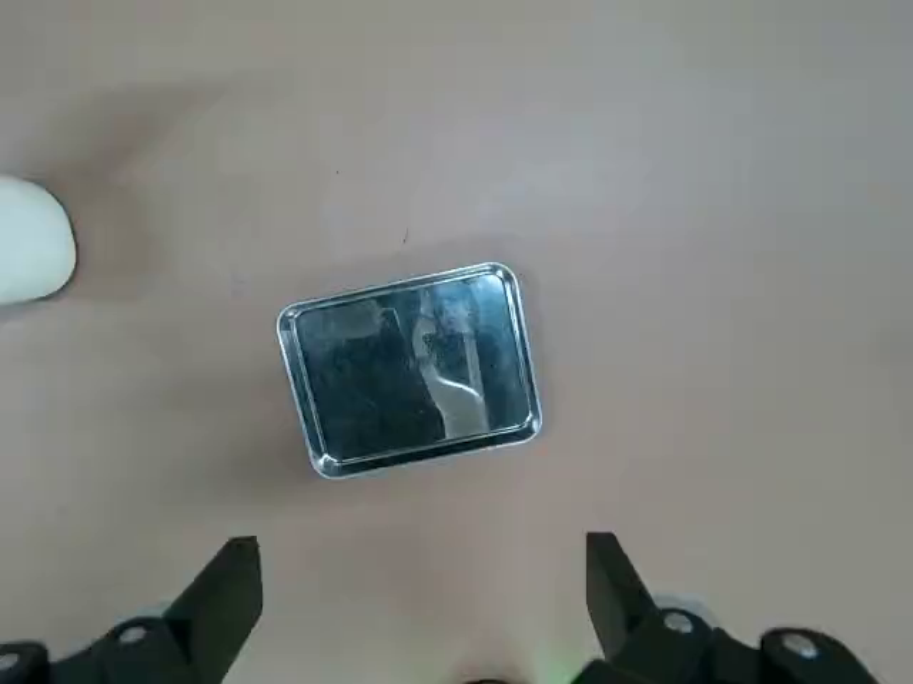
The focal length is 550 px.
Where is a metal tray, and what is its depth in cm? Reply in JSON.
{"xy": [411, 369], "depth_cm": 61.5}
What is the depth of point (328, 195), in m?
0.60
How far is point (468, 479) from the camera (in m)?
0.65
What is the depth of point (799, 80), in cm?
57.4
